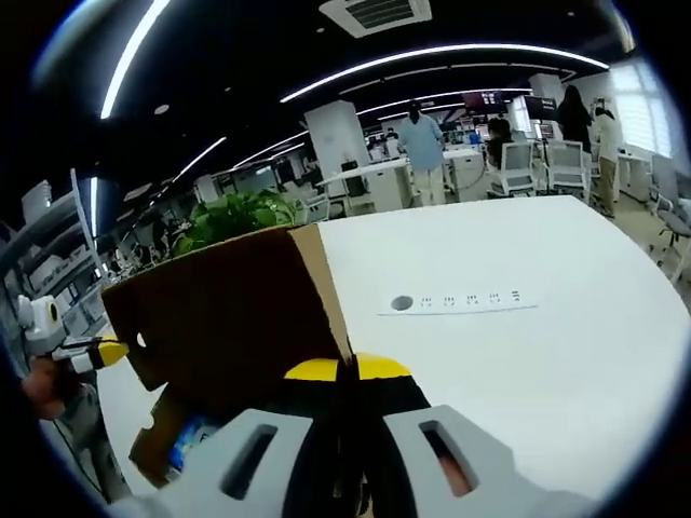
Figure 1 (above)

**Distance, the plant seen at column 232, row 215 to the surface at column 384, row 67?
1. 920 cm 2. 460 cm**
2.

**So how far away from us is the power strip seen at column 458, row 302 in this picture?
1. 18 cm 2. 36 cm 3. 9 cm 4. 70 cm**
2.

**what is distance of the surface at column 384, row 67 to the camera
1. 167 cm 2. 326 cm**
2.

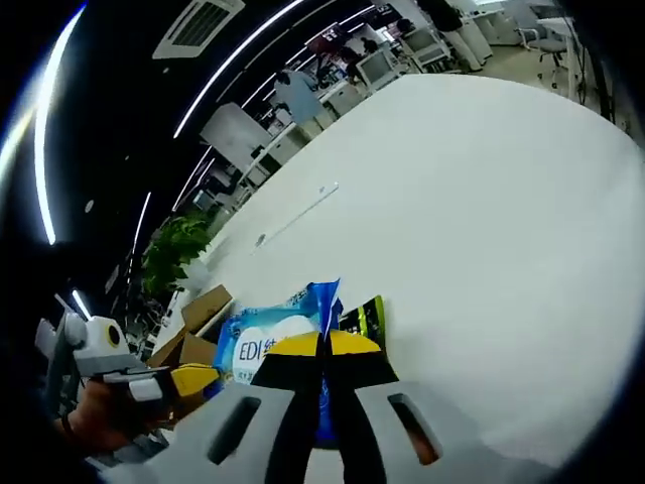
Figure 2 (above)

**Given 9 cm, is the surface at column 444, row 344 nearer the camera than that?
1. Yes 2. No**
2.

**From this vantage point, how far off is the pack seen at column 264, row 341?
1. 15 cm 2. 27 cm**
1.

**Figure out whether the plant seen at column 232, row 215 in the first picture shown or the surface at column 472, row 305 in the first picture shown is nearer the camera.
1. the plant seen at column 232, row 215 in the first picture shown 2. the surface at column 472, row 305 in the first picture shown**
2.

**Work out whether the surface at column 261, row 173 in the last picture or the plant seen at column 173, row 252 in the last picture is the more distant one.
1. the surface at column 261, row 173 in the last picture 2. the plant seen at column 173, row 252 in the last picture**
1.

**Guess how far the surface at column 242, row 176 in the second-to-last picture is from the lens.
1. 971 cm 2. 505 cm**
2.

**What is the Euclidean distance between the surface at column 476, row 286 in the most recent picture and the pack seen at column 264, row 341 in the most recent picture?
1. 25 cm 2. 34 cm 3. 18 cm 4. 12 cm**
3.

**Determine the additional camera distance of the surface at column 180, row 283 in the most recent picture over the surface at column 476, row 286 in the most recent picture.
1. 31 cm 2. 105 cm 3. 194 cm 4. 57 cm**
4.

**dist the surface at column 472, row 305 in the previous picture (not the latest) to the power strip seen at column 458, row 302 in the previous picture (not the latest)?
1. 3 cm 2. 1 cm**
1.

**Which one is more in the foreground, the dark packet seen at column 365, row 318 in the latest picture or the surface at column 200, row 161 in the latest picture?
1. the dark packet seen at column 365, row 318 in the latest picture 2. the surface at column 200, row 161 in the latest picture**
1.

